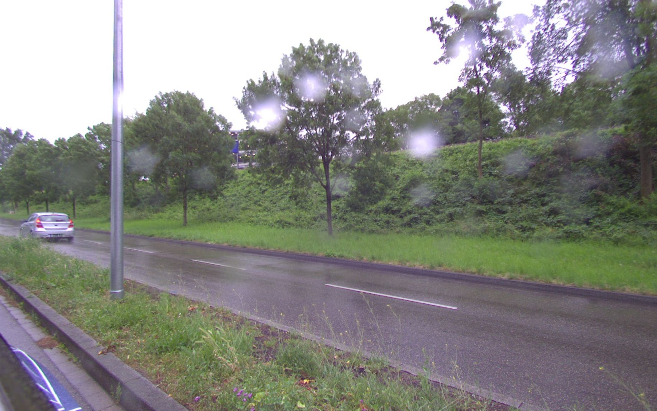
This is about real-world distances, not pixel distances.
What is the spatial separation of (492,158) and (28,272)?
22407mm

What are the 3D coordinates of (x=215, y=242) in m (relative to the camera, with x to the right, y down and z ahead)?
(-5.45, 1.76, 17.24)

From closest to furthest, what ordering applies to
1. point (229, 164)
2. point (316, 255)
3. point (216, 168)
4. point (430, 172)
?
1. point (316, 255)
2. point (430, 172)
3. point (216, 168)
4. point (229, 164)

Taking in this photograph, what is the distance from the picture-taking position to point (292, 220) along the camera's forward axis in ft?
77.3

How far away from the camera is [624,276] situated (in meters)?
7.58

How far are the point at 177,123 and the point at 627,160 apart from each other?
25.2 metres

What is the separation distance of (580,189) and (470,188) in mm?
5383

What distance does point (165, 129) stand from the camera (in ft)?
80.6

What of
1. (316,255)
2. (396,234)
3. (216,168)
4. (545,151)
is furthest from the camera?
(216,168)

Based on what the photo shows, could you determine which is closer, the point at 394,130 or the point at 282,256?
the point at 282,256

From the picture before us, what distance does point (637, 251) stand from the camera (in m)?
10.8

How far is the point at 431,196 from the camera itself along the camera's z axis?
2088 centimetres

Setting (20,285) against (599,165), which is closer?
(20,285)

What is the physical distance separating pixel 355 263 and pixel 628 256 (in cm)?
775

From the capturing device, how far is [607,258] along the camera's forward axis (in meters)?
9.97

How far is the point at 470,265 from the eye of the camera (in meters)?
9.67

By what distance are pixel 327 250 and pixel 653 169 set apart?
13.4 m

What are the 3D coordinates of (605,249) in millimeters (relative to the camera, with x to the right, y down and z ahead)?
(8954, 1390, 11597)

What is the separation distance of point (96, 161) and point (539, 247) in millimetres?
35941

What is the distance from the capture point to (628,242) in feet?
39.6

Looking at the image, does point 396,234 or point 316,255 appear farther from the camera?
point 396,234

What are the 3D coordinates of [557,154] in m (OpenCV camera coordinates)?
(12.33, -2.67, 19.26)

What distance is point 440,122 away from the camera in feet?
57.6
